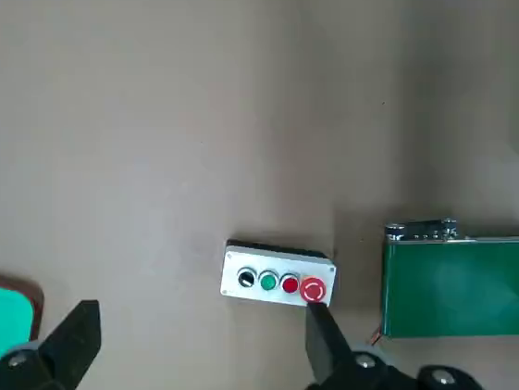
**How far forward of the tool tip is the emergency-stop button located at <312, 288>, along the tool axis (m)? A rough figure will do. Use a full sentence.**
Only counting the approach direction, the emergency-stop button located at <312, 288> is forward of the fingertip plane by 0.36 m.

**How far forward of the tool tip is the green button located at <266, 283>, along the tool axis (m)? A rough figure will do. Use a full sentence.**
Only counting the approach direction, the green button located at <266, 283> is forward of the fingertip plane by 0.37 m.

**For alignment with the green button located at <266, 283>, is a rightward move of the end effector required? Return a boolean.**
True

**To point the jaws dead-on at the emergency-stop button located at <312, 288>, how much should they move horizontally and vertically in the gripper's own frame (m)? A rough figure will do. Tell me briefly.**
Move 0.13 m to the right and 0.14 m down.

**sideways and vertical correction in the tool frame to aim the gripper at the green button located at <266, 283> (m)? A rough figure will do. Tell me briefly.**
Go 0.07 m to the right and 0.13 m down.

